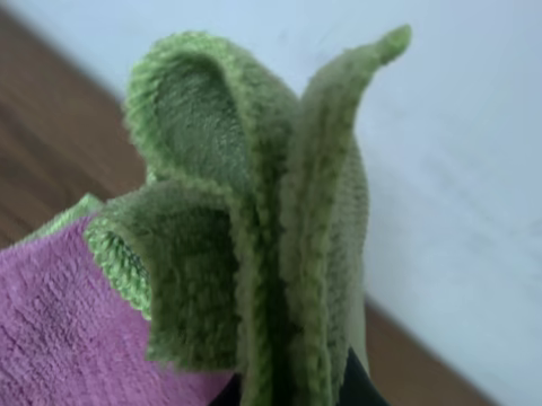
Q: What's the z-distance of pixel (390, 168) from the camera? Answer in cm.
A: I'd estimate 29 cm.
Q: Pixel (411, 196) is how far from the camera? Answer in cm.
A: Somewhere near 29 cm.
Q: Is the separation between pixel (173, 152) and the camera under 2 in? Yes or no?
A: No.
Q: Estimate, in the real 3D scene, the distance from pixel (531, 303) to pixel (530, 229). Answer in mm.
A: approx 83 mm
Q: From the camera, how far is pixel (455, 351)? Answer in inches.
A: The depth is 14 in.
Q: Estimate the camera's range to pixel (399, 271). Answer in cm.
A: That's 34 cm.
